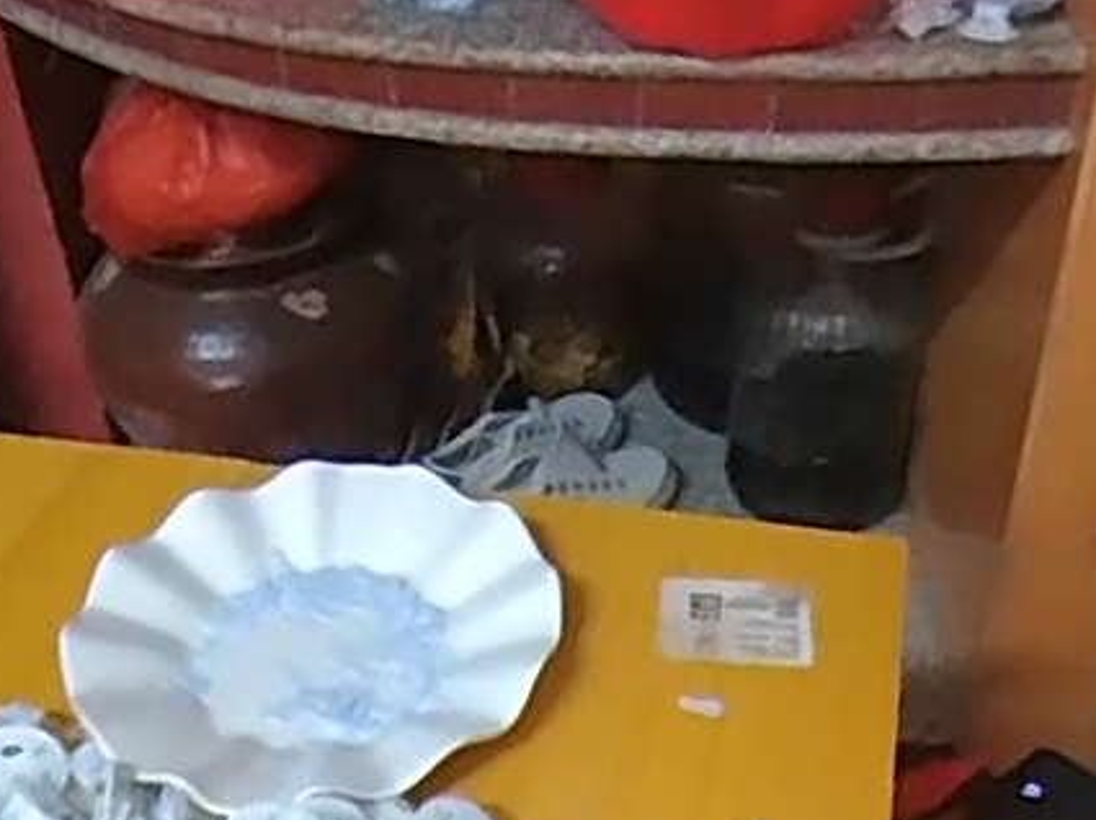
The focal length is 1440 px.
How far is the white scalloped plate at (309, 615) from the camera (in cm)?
56.2
